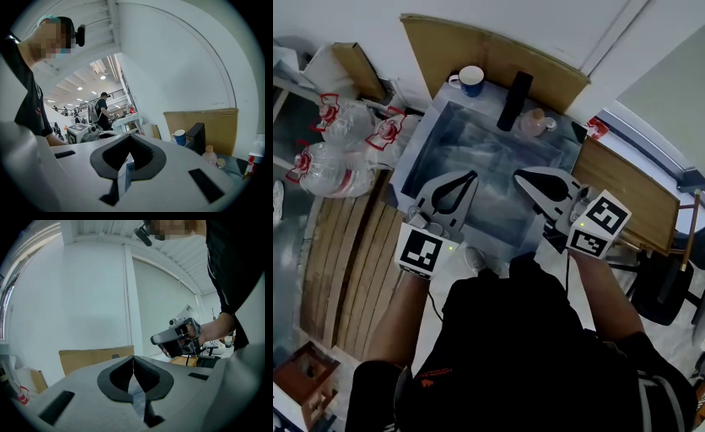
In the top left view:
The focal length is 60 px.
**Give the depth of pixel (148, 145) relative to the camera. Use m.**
0.068

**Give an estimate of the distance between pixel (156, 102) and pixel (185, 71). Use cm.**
51.6

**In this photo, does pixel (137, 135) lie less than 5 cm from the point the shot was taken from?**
Nope

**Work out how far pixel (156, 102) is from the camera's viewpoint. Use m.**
0.758

